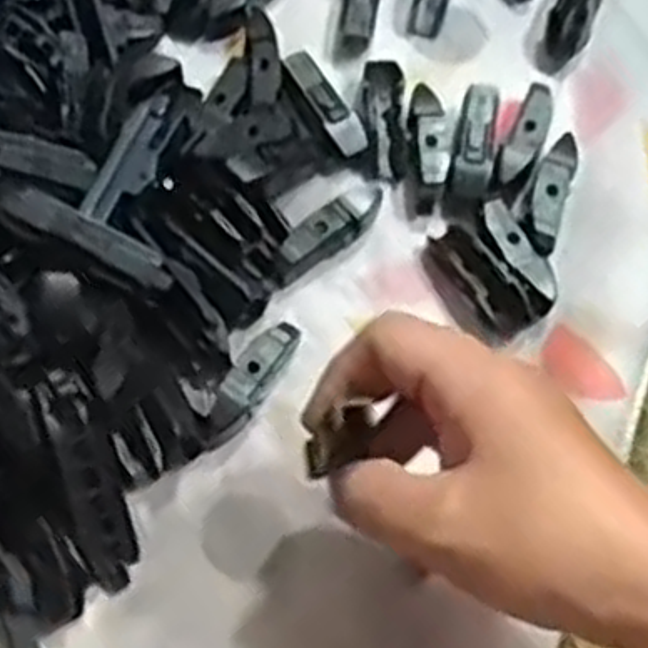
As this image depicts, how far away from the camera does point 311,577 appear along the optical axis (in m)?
0.399

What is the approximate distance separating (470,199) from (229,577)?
177mm

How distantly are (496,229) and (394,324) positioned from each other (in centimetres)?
13.2

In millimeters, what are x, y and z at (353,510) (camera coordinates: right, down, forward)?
(8, 52, 320)

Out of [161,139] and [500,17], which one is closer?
[161,139]

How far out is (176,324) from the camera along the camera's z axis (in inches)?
16.48

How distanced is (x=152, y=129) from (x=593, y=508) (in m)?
0.229

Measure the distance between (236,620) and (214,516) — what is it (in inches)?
1.50

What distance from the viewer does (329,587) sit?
39.8cm

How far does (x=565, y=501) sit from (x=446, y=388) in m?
0.045

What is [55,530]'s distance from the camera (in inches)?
15.24

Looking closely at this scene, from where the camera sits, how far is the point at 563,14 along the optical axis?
0.505m

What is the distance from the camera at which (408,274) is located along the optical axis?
45.5 centimetres

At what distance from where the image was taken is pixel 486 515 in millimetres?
301

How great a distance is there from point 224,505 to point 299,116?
169mm

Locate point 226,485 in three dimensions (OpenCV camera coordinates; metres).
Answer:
(-0.036, 0.059, 0.414)

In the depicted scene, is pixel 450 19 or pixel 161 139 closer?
pixel 161 139

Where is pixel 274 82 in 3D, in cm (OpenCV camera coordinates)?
(-2.1, -9.8, 48.3)

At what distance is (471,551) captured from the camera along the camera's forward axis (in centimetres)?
30.2

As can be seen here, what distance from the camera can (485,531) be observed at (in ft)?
0.987
